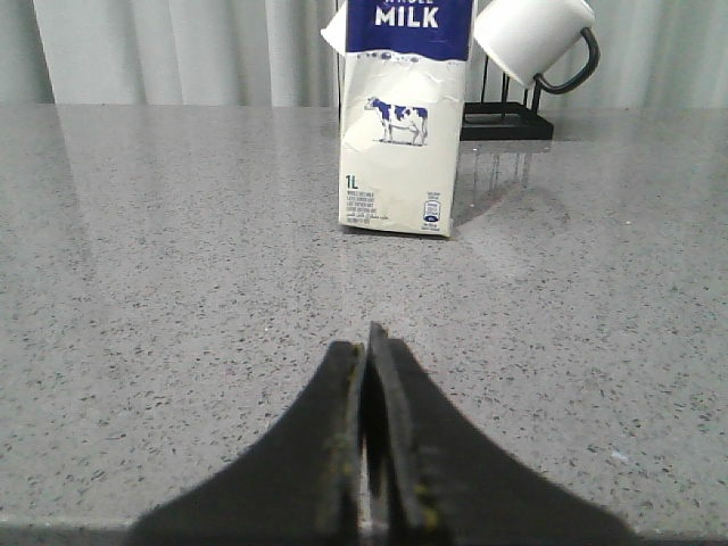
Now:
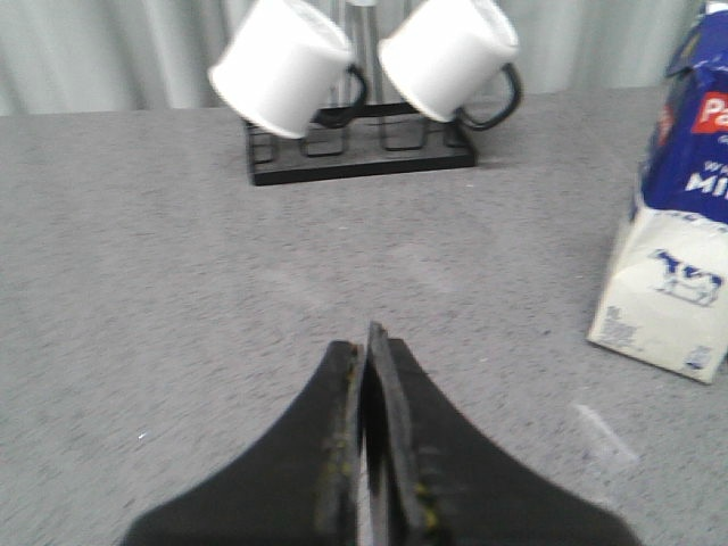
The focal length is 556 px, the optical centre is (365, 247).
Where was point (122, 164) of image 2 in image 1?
[227, 129]
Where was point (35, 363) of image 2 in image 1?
[144, 215]
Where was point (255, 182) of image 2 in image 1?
hidden
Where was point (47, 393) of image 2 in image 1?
[153, 229]
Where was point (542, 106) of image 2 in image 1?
[616, 114]
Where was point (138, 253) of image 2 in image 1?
[238, 169]
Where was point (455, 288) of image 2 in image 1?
[535, 198]
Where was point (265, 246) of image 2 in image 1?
hidden
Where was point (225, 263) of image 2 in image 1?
[316, 177]
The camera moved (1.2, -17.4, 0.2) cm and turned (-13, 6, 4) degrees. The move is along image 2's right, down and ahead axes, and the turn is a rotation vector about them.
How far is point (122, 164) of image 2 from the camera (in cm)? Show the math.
Match in image 1: (227, 129)
Lens distortion: small
Corrected for the turn = (227, 129) rotated by (13, -6, -4) degrees = (136, -5)
Shift in y = -5 - 164 = -169 px
Pixels from centre = -5 - 247 = -252 px
Depth = (focal length × move down - pixels from centre × move ahead) / shift = (556 × (-17.4) - (-252) × 0.2) / (-169) = (-9674.4 - (-50.4)) / (-169) = -9624 / (-169) = 56.9 cm
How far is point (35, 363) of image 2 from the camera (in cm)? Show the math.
Match in image 1: (144, 215)
Lens distortion: small
Corrected for the turn = (144, 215) rotated by (13, -6, -4) degrees = (57, 99)
Shift in y = 99 - 363 = -264 px
Pixels from centre = 99 - 247 = -148 px
Depth = (focal length × move down - pixels from centre × move ahead) / shift = (556 × (-17.4) - (-148) × 0.2) / (-264) = (-9674.4 - (-29.6)) / (-264) = -9644.8 / (-264) = 36.5 cm
